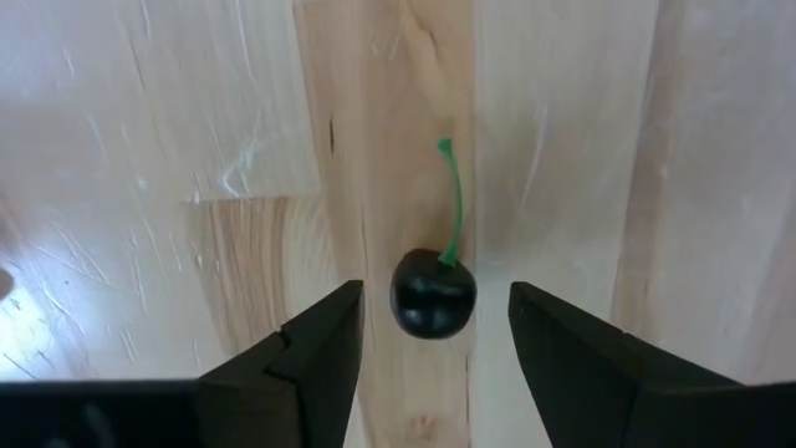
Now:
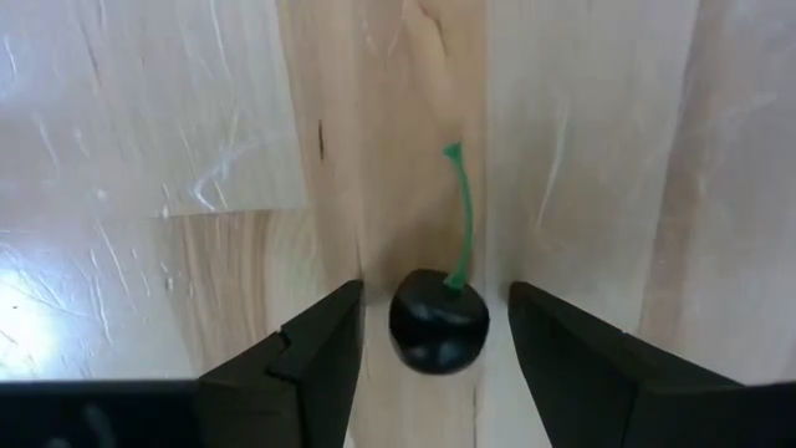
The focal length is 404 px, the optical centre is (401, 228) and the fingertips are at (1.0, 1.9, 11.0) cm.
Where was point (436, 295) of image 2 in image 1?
[430, 270]
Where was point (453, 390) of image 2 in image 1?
[447, 353]
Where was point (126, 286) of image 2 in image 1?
[161, 264]
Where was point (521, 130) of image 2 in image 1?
[506, 125]
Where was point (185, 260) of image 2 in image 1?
[214, 240]
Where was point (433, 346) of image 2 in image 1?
[428, 314]
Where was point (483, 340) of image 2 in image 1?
[471, 308]
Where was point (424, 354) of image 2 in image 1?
[420, 320]
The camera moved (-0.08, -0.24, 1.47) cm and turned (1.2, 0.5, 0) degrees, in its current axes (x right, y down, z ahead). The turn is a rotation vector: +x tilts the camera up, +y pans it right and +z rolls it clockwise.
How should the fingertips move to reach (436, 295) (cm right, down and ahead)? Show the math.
Same point in image 1: (430, 270)
Lens distortion: small
Without the rotation = (430, 270) rotated by (-1.2, -0.5, 0) degrees = (427, 279)
Shift in y = 279 − 295 = -16 px
Pixels from centre = 279 − 228 = 51 px
Depth = (focal length × move down − pixels from centre × move ahead) ÷ shift = (404 × (-0.24) − 51 × 1.47) ÷ (-16) = (-96.96 − 74.97) ÷ (-16) = -171.93 ÷ (-16) = 10.7 cm
Right of the camera = (x − centre x) × depth ÷ focal length = (436 − 401) × 10.7 ÷ 404 = 0.9 cm
Down from the camera = (y − centre y) × depth ÷ focal length = (295 − 228) × 10.7 ÷ 404 = 1.8 cm
Offset = (right, down, depth) − fingertips = (0.9, 1.8, 10.7) − (1.0, 1.9, 11.0) = (-0.1, -0.1, -0.3) cm
Would closing now pinch that exact spot? yes
